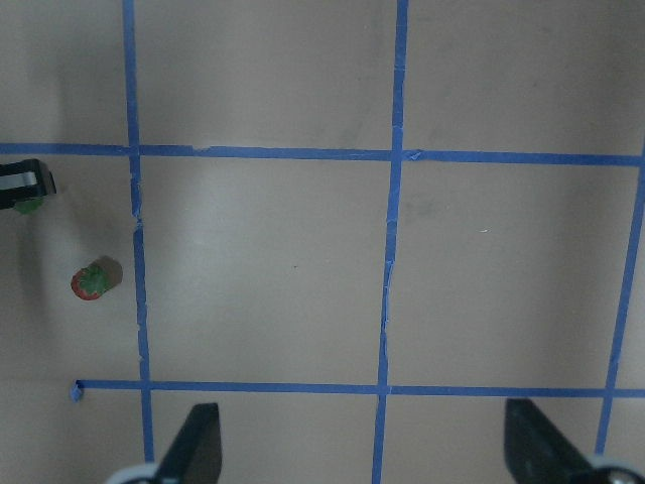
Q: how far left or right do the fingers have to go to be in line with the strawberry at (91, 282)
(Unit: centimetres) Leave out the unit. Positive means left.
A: +22.9
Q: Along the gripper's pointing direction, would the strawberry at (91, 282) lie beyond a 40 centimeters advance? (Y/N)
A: N
